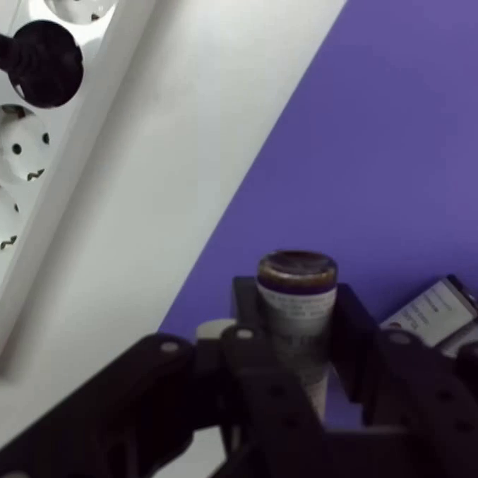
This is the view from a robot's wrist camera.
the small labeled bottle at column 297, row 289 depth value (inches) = 6.0
